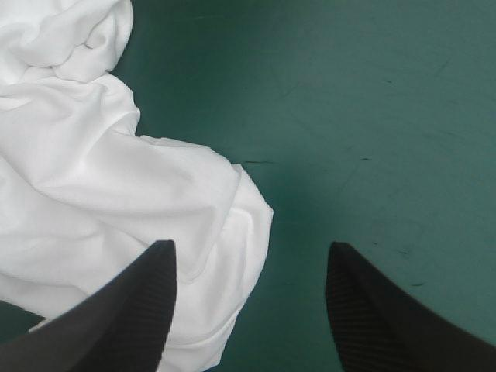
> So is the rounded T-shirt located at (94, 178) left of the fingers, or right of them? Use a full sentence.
To bring the tool in line with the rounded T-shirt located at (94, 178), nudge it left.
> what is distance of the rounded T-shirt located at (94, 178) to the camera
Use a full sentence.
From where the picture was taken, the rounded T-shirt located at (94, 178) is about 0.262 m away.
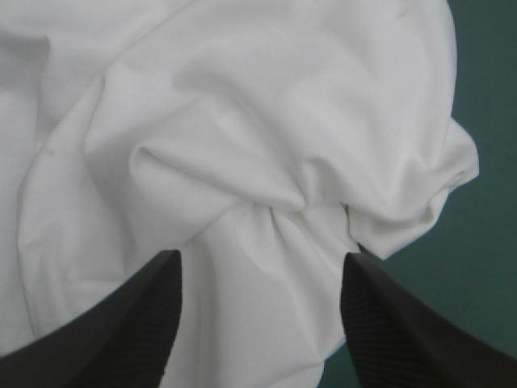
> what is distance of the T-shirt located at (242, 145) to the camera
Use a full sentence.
From where the picture was taken, the T-shirt located at (242, 145) is about 0.220 m away.
